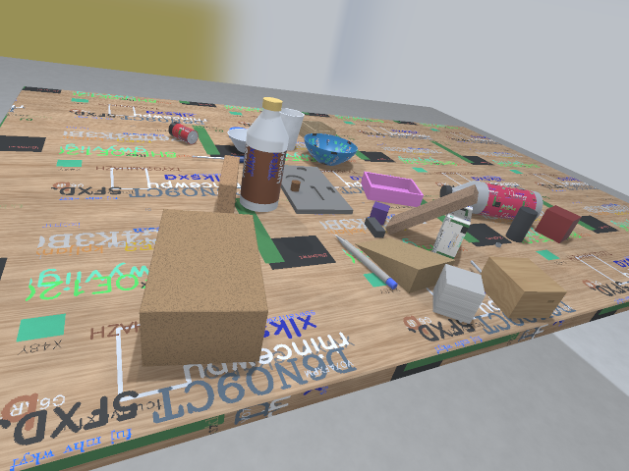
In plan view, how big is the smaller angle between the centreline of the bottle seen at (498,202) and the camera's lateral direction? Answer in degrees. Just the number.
2

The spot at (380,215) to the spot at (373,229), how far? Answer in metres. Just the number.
0.05

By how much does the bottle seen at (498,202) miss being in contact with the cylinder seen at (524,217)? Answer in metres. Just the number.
0.04

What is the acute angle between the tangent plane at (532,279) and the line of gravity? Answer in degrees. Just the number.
90

